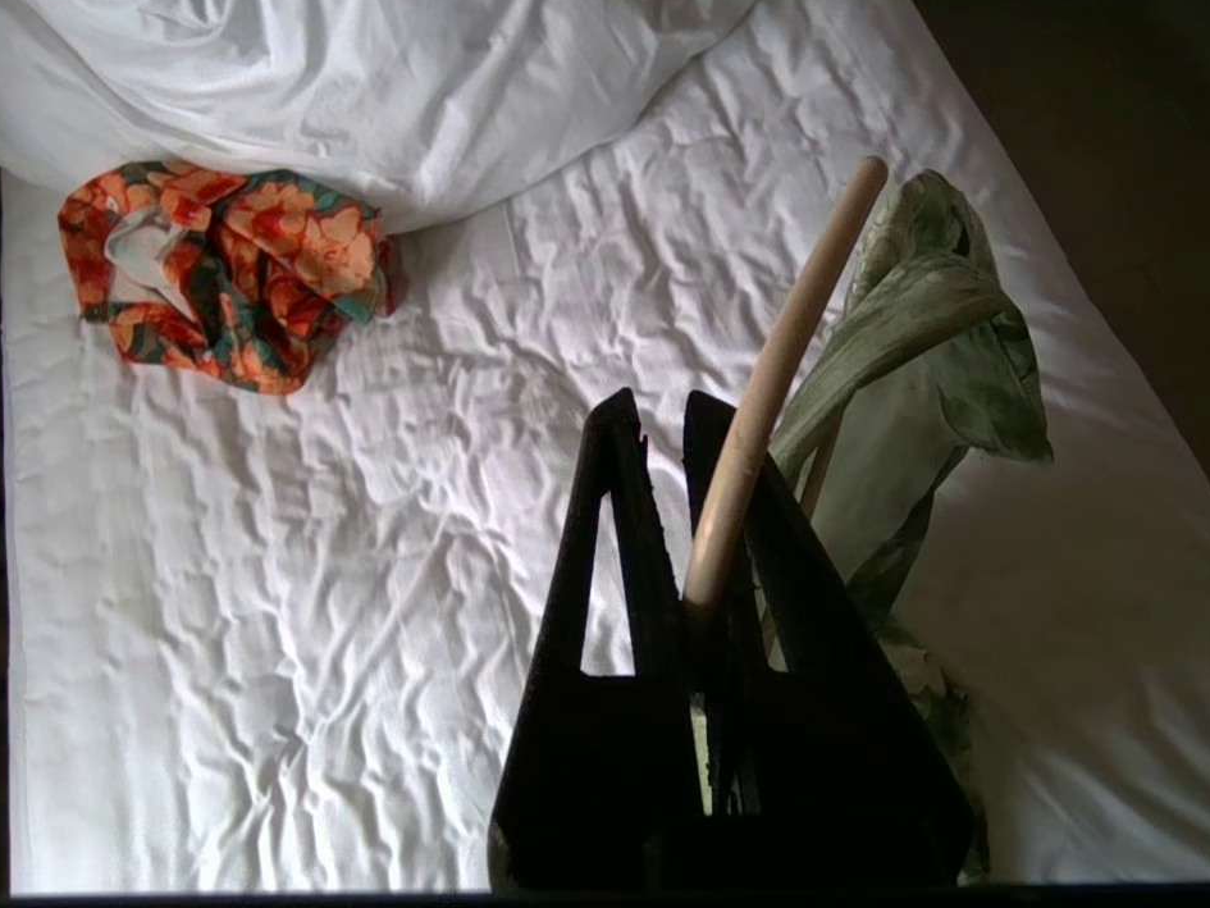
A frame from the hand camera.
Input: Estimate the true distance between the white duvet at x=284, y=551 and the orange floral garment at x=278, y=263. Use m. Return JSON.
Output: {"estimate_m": 0.299}
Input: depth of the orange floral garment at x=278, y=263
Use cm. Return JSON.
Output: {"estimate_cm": 84.9}
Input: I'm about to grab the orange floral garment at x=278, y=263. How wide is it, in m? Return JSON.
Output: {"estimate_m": 0.223}
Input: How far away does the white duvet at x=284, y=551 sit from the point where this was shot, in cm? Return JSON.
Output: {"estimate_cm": 85.1}
